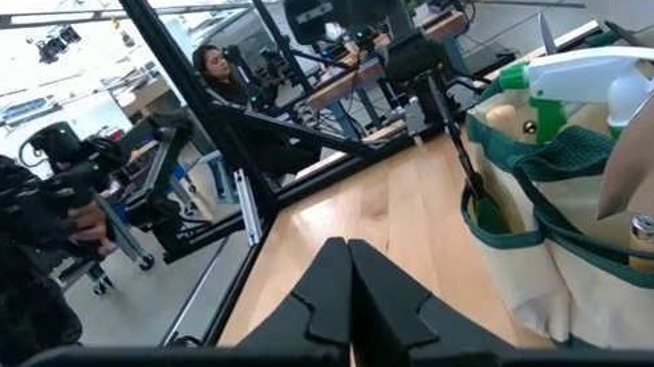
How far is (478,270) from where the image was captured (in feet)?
1.253

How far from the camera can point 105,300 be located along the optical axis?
153.37 inches

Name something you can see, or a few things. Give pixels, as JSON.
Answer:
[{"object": "green spray bottle", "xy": [577, 80]}]

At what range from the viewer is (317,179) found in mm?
815

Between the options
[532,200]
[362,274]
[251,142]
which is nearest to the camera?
[362,274]

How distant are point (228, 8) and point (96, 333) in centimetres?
373.8

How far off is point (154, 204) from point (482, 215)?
762 mm

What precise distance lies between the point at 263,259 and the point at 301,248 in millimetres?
80

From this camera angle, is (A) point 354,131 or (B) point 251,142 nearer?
(B) point 251,142

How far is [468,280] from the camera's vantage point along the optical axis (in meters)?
0.378

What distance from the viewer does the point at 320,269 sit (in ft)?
0.277

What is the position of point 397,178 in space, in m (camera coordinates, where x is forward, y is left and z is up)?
(0.661, -0.106, 0.008)

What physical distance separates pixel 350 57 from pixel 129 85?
11.731 feet

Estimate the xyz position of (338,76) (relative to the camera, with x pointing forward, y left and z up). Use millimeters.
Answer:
(2107, -57, 525)

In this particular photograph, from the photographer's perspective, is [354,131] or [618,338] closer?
[618,338]

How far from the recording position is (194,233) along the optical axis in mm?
927

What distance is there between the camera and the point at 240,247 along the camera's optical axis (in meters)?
0.779

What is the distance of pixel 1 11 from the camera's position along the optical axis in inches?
123.72
